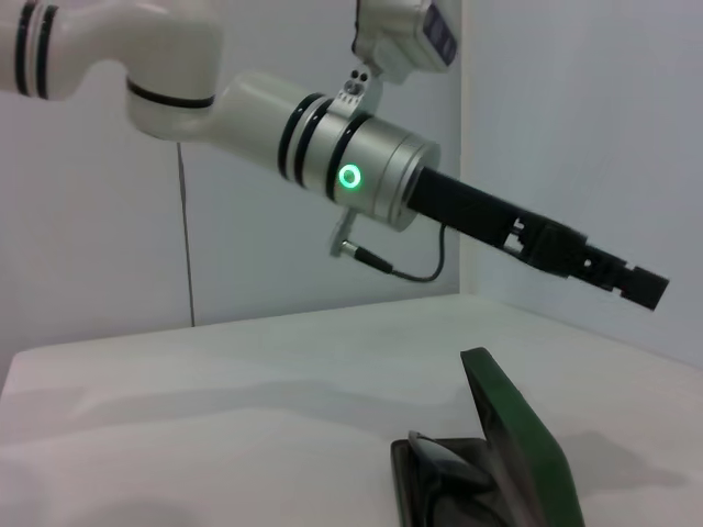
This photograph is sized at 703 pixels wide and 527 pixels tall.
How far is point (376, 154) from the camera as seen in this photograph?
415 millimetres

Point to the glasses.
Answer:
(445, 467)

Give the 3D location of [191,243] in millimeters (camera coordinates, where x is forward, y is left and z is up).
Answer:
(849, 213, 28)

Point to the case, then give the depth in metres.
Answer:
[528,450], 0.304 metres

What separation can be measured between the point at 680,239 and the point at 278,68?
0.51 meters

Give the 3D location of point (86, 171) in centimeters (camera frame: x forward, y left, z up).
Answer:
(77.9, 31.7, 10.9)

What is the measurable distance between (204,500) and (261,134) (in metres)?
0.24

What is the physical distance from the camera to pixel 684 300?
0.66m

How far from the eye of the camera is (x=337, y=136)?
16.49 inches

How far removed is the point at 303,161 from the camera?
0.43 metres

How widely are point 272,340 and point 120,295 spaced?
7.89 inches

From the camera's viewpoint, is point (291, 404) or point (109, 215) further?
point (109, 215)

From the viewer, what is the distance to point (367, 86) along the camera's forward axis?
1.419ft

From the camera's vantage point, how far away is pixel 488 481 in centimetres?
38.0

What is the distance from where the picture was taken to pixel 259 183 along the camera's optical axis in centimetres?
87.2

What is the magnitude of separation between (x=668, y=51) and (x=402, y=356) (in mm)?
400

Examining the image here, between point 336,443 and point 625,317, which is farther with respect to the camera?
point 625,317

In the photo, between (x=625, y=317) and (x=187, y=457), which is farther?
(x=625, y=317)

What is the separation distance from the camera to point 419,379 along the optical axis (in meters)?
0.65
